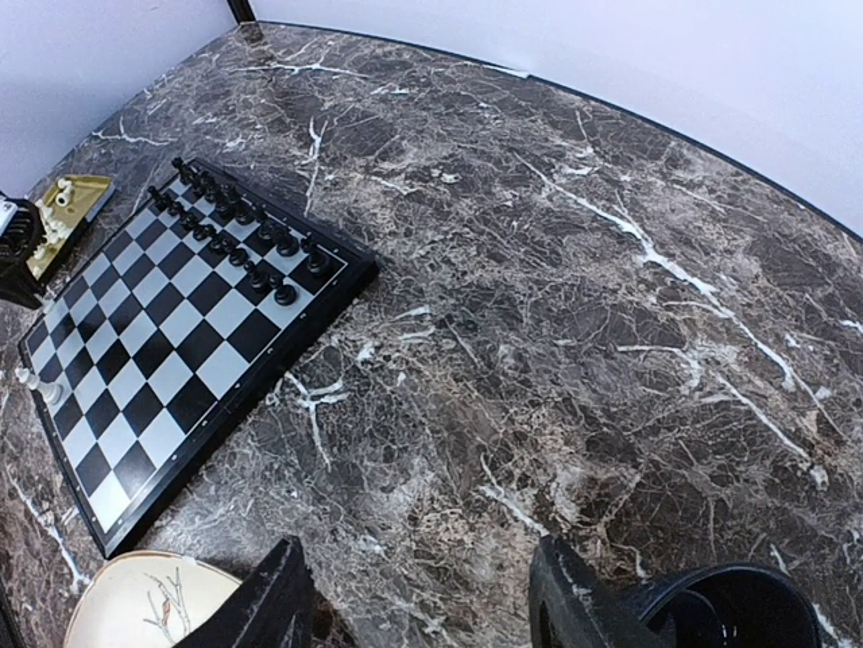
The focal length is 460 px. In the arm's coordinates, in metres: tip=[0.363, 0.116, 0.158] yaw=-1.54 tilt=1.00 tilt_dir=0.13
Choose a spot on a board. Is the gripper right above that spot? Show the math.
Board: pixel (163, 343)
Going straight down, the gripper lands at: (466, 571)
Offset right in the image ~ -0.218 m
Offset up in the image ~ 0.146 m
Image right, in the arm's axes = (cos(yaw), sin(yaw)) = (cos(-1.54), sin(-1.54)) = (0.031, -1.000)
Image up, in the arm's axes = (-sin(yaw), cos(yaw)) = (1.000, 0.031)
Move = offset right * image right + offset up * image up = -0.218 * (0.031, -1.000) + 0.146 * (1.000, 0.031) = (0.139, 0.223) m
New position = tip + move = (0.363, 0.116) + (0.139, 0.223) = (0.502, 0.339) m
Distance to move = sqrt(0.139**2 + 0.223**2) = 0.263 m
Lined up (within 0.02 m)? 0.263 >= 0.02, so no
